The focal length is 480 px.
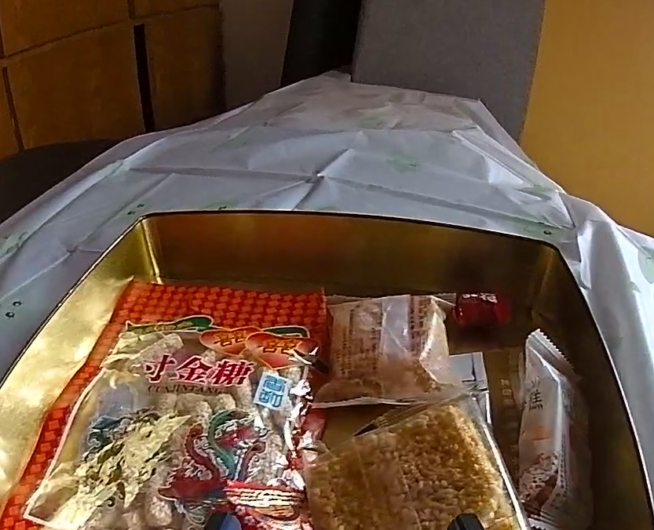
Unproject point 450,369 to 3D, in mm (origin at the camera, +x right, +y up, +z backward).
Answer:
(62, -51, -232)

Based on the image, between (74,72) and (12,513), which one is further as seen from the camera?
(74,72)

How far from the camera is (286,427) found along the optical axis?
0.209 m

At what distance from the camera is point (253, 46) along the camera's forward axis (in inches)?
52.34

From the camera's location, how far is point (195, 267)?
322 millimetres

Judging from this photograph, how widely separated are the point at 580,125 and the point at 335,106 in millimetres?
491

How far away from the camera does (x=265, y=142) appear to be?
0.553 m

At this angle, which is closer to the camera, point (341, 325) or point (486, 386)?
point (486, 386)

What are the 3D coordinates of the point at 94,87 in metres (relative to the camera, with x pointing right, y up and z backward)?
(-0.497, 0.422, -0.929)

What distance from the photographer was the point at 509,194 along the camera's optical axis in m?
0.458

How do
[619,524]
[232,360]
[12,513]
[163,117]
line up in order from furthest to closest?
1. [163,117]
2. [232,360]
3. [12,513]
4. [619,524]

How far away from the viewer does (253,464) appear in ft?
0.617

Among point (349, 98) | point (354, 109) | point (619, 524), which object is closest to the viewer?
point (619, 524)

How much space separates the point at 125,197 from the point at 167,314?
0.229m

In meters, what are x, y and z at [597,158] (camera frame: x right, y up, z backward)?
(0.526, 0.245, -0.847)

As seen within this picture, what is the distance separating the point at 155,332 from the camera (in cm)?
26.6

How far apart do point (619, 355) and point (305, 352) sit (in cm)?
19.7

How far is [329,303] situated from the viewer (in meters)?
0.284

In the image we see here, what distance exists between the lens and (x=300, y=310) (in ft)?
0.926

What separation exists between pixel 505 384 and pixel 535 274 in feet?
0.309

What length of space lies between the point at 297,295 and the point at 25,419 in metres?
0.172

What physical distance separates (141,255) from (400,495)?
236 mm
